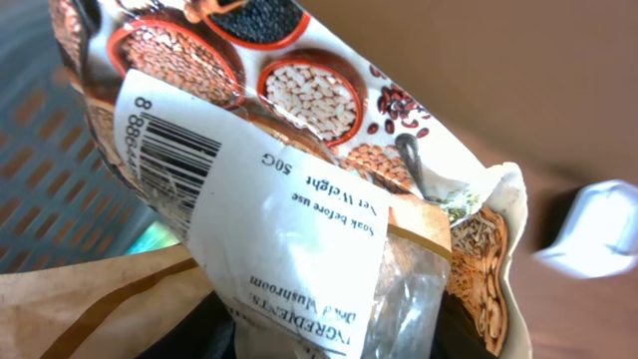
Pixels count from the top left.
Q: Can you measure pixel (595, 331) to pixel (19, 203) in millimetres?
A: 723
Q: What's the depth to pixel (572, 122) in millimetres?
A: 456
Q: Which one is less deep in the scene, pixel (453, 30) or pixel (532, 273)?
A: pixel (453, 30)
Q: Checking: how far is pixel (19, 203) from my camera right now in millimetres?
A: 252
